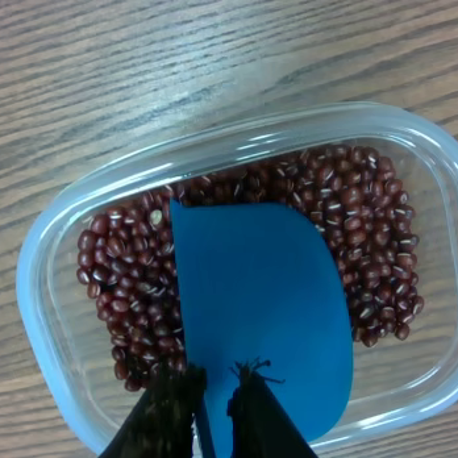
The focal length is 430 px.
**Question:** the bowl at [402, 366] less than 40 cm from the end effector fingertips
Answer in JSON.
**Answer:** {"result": true}

